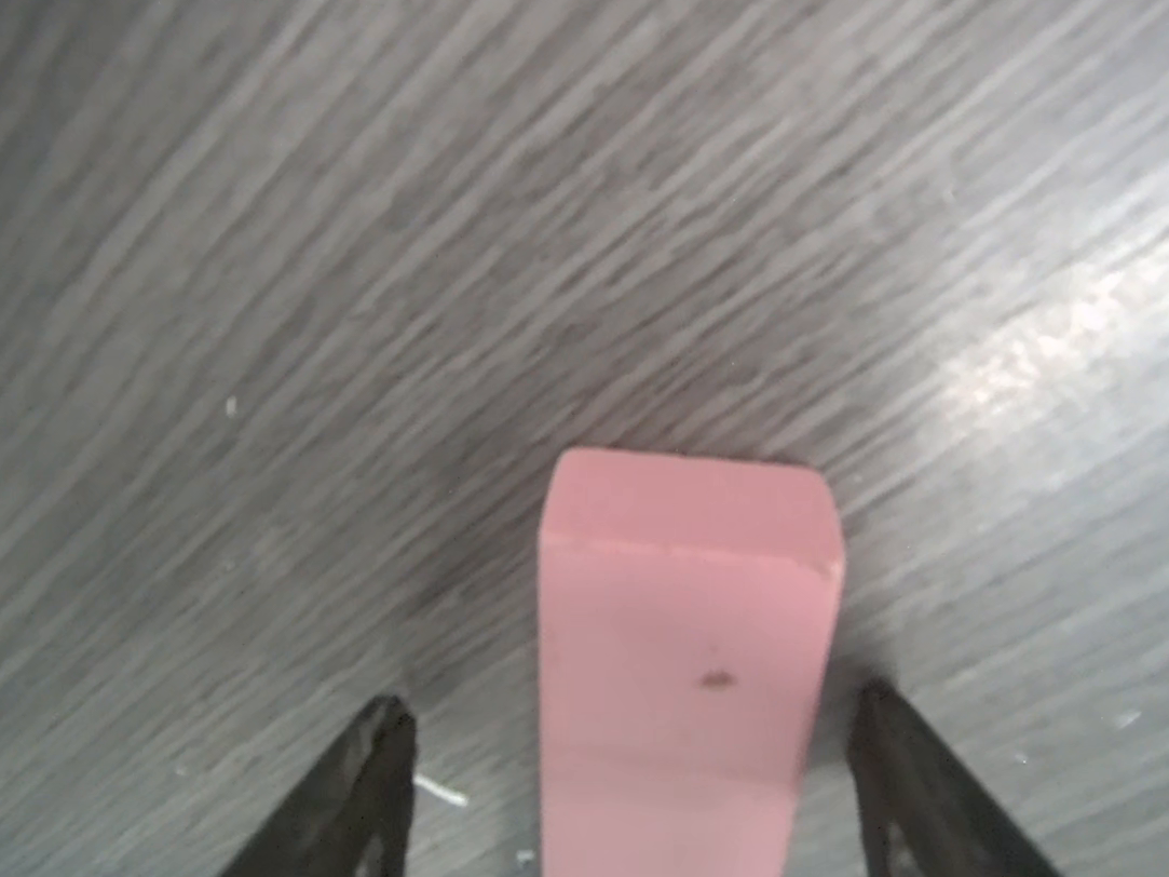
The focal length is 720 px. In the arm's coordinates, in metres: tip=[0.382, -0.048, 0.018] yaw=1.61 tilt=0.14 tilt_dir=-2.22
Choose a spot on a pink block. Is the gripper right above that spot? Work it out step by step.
Pink block: at (682, 695)
Where the gripper would land: (622, 742)
Offset right in the picture ≈ 0.008 m
Offset up in the picture ≈ 0.025 m
Picture right, in the arm's axes = (cos(yaw), sin(yaw)) = (cos(1.61), sin(1.61)) = (-0.039, 0.999)
Picture up, in the arm's axes = (-sin(yaw), cos(yaw)) = (-0.999, -0.039)
Move = offset right · picture right + offset up · picture up = 0.008 · (-0.039, 0.999) + 0.025 · (-0.999, -0.039) = (-0.025, 0.007) m
Target = tip + move = (0.382, -0.048) + (-0.025, 0.007) = (0.357, -0.041) m
Distance to move = √((-0.025)² + 0.007²) = 0.026 m
Lined up (within 0.02 m)? 0.026 ≥ 0.02, so no
